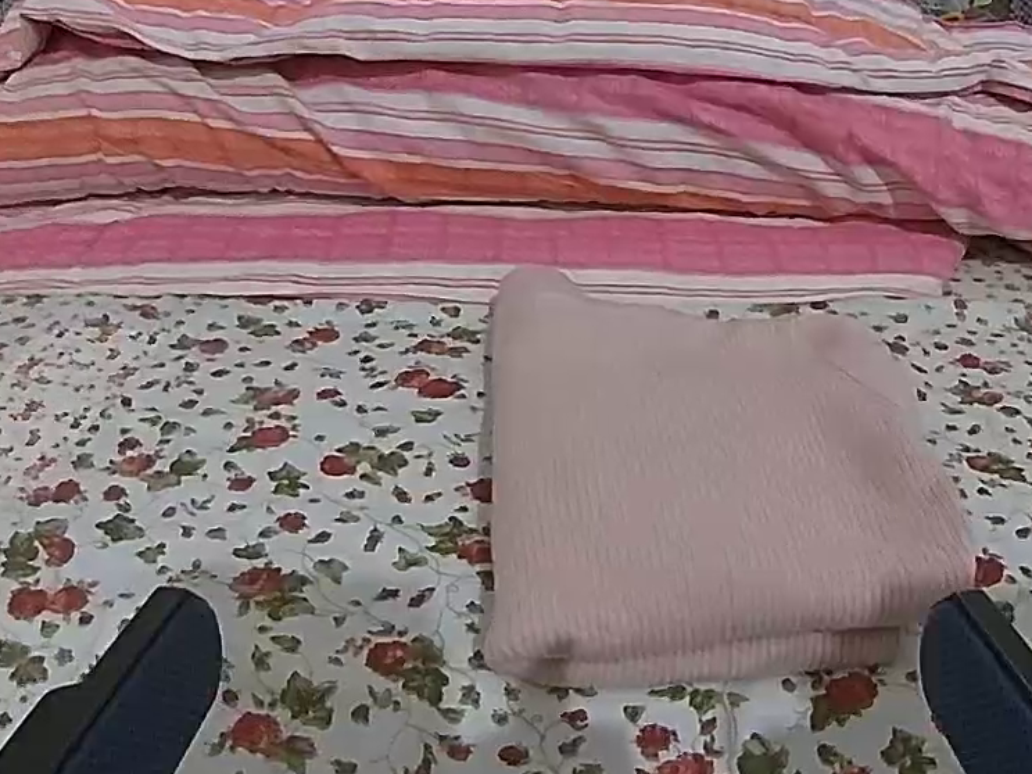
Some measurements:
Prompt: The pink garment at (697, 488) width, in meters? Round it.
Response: 0.20 m

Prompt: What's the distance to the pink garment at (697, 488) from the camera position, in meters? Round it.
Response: 0.35 m

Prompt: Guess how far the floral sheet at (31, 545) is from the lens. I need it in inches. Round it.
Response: 14 in

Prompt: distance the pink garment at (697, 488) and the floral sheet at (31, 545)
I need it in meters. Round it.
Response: 0.32 m

